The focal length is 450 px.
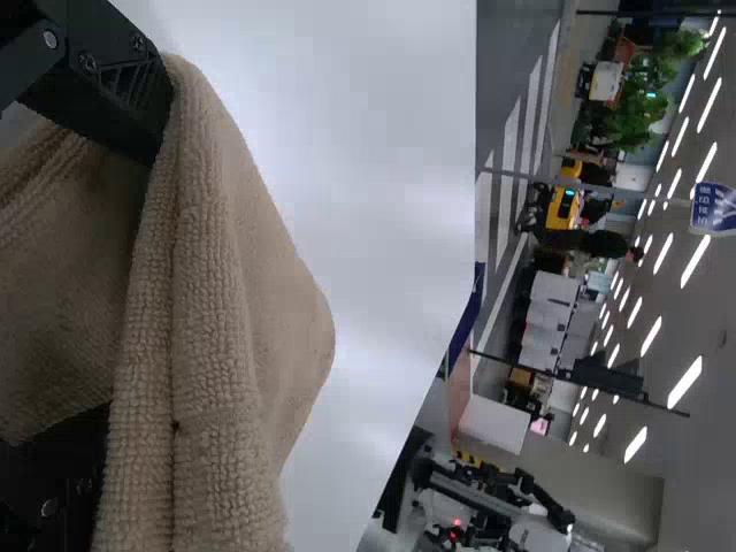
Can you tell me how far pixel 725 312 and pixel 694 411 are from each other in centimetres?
119.0

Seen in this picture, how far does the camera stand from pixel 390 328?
0.496 metres

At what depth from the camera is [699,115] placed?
25.120 ft

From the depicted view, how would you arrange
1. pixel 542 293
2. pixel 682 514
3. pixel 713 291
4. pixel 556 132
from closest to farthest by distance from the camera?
pixel 682 514
pixel 713 291
pixel 556 132
pixel 542 293

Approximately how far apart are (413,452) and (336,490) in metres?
2.804

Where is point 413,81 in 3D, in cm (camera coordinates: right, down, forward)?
(4.0, -16.5, 38.9)

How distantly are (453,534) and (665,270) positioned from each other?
613.0 centimetres

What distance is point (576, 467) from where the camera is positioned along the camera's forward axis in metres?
5.827

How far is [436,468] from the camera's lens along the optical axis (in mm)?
3297

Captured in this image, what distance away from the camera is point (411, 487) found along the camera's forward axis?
3.152m

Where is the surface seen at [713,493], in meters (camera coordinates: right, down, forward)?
(3.389, 2.179, 4.382)

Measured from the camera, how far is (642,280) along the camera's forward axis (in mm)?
8048

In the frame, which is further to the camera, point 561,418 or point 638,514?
point 561,418

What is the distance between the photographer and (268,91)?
0.790ft

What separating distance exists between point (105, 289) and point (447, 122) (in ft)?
1.322

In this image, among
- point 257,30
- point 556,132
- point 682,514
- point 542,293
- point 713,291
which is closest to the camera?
point 257,30

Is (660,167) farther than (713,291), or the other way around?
(660,167)

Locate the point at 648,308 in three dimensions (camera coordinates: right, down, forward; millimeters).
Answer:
(4679, 621, 7466)

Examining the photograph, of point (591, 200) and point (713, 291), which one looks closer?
point (713, 291)

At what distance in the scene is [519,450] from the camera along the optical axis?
6.004 metres

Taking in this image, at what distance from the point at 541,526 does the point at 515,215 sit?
14.098 feet

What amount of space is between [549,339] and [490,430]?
301.9 centimetres

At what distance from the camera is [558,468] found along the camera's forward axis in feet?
19.196
